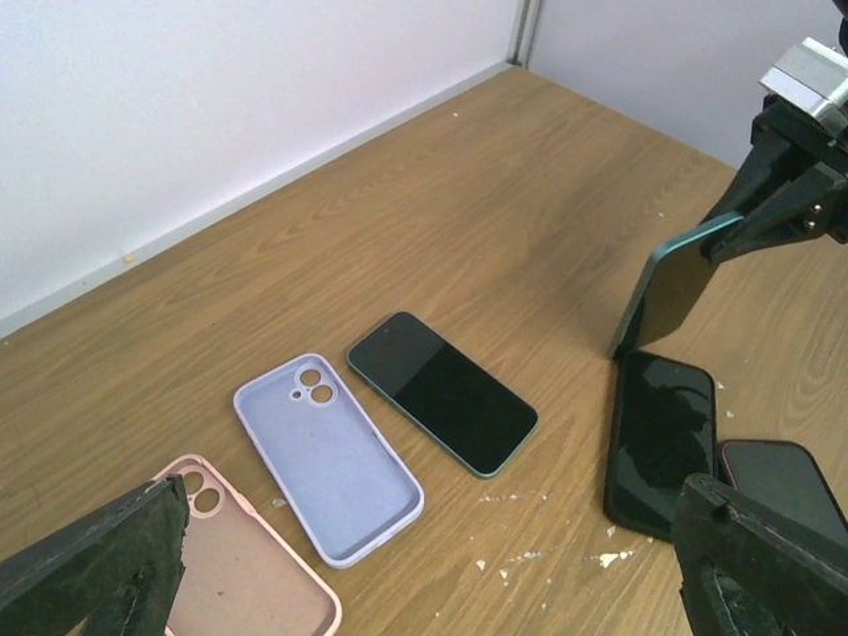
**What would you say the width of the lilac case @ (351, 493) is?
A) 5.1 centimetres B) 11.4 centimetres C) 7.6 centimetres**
C

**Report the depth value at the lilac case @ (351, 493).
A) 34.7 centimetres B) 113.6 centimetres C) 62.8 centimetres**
A

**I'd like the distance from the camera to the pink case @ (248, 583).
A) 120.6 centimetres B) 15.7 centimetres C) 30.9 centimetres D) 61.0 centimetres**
C

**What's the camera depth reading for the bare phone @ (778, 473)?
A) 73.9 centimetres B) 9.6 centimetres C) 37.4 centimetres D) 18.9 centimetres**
C

